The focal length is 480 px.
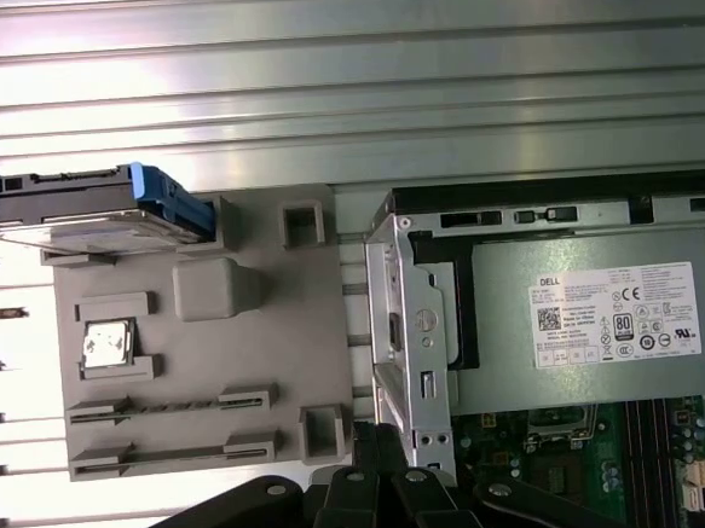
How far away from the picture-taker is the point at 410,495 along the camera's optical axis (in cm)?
10.2

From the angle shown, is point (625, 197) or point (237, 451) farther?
point (237, 451)

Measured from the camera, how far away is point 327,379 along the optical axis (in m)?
0.363

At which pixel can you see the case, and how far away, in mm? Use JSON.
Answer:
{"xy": [409, 330], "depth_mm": 200}

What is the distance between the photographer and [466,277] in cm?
20.5

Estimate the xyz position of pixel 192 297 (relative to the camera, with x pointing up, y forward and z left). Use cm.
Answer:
(-1.6, 22.4, 7.5)

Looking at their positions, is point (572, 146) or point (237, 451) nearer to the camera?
point (237, 451)

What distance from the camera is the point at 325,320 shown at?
1.200 feet

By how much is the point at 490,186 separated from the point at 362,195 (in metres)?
0.176

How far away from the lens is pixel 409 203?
0.207 meters

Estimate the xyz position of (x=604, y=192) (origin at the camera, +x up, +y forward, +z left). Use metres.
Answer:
(0.031, 0.211, -0.110)

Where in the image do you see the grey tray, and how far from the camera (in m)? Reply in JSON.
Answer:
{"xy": [198, 366], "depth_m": 0.359}

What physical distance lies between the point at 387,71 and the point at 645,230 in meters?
0.239

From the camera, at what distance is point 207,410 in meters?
0.343

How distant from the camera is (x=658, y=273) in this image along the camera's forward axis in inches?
8.67

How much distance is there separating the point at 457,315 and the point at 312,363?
184mm

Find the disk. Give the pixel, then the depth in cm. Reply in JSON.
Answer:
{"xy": [82, 202], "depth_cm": 21.4}

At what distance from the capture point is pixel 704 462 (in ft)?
1.149

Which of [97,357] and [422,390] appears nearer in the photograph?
[422,390]

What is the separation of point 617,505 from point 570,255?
0.248m
